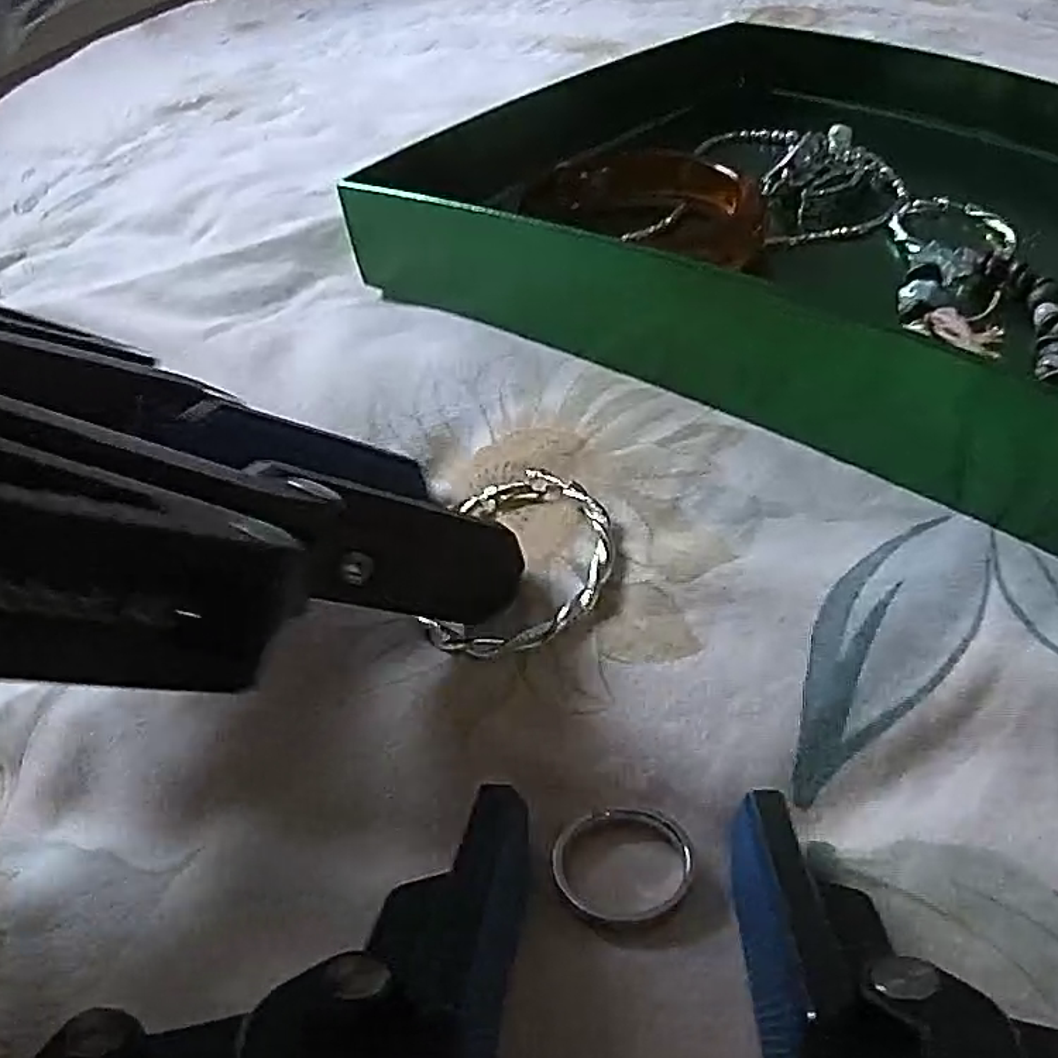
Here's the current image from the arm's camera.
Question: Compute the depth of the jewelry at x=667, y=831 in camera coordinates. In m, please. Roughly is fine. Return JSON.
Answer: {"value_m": 0.12}

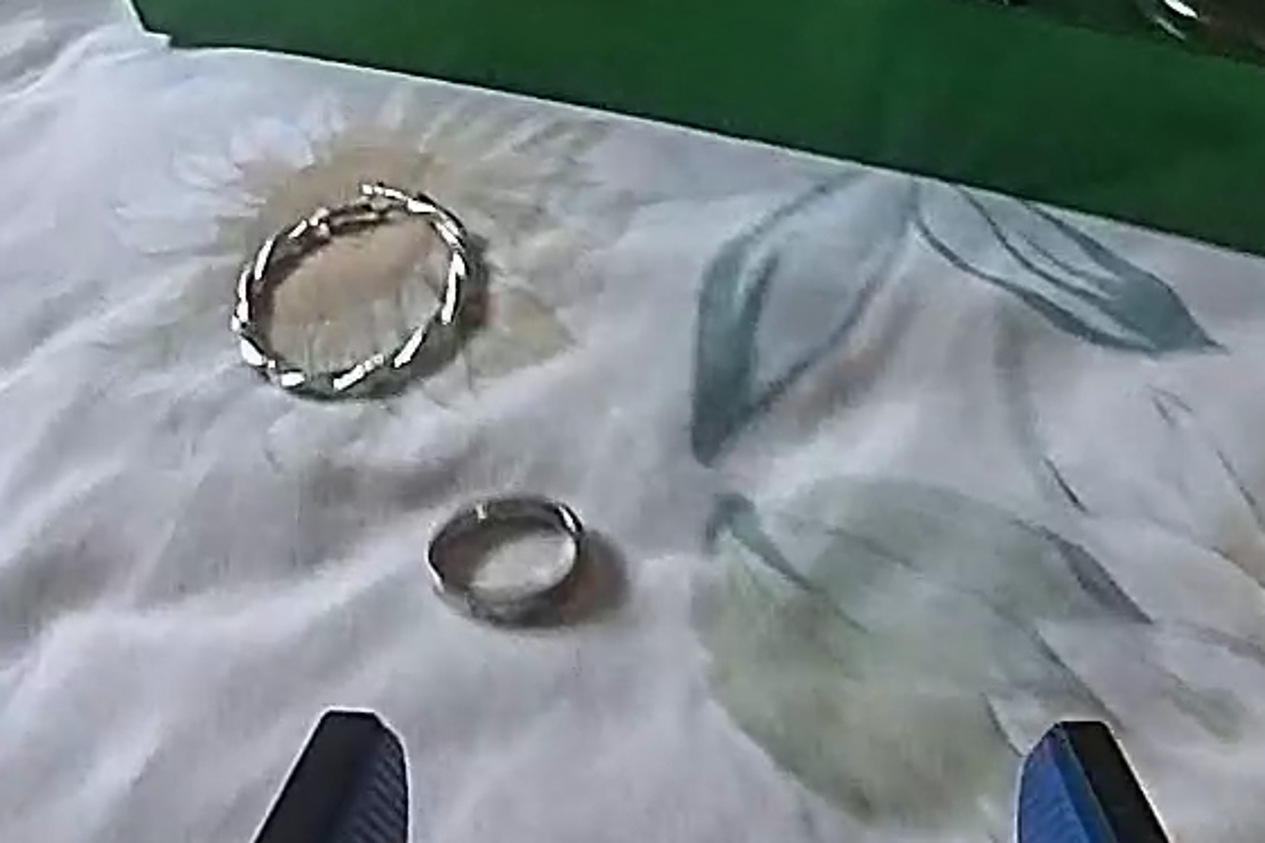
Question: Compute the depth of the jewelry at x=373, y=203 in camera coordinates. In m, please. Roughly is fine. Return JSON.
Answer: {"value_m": 0.23}

